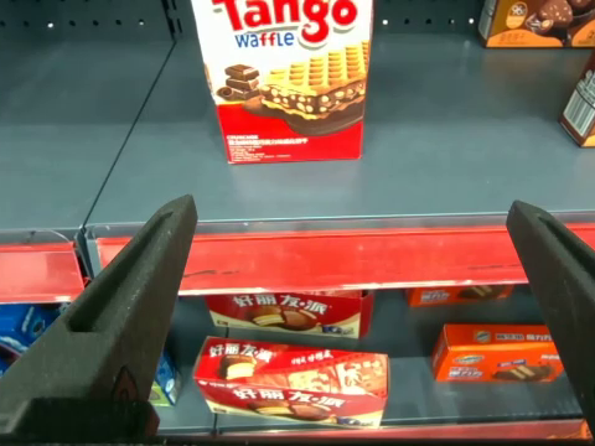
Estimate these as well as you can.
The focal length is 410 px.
Q: I need to know: is the spot at pixel (x=32, y=192) over 10 centimeters from the camera?
A: Yes
Q: Check whether the distance from the camera to the spot at pixel (x=25, y=300) exceeds 10 centimeters.
A: Yes
Q: Work out how far the spot at pixel (x=57, y=214) is from the spot at pixel (x=248, y=323). Round it.
A: Approx. 39 centimeters
Q: How far does the camera sit from the spot at pixel (x=57, y=214)? Round it.
A: Approx. 25 centimeters
Q: How far is the spot at pixel (x=32, y=192) to the spot at pixel (x=476, y=17)? Round it.
A: Approx. 43 centimeters
Q: For this image, is the spot at pixel (x=34, y=76) less than 20 centimeters away from the camera?
A: No
